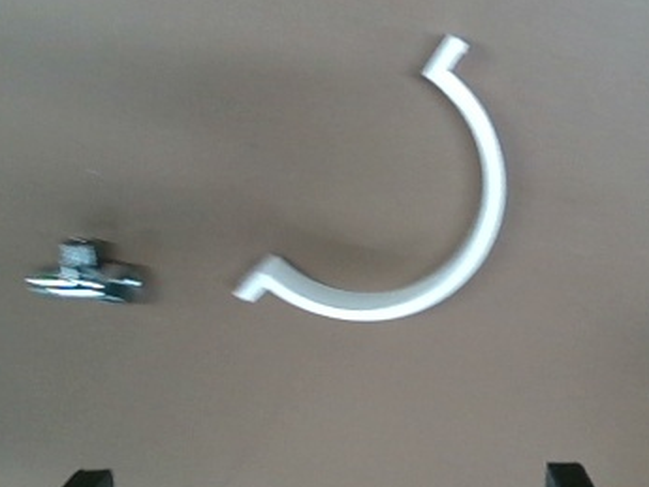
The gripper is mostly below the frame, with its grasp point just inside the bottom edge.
Operator: How much approach distance remains between the fingertips and the white curved strip?
(A) 52.4 cm
(B) 13.2 cm
(C) 26.3 cm
(D) 104.5 cm
Robot: C
Operator: Estimate how far the white curved strip sits to the left or right of the gripper tips.
(A) left 5.3 cm
(B) right 5.3 cm
Robot: A
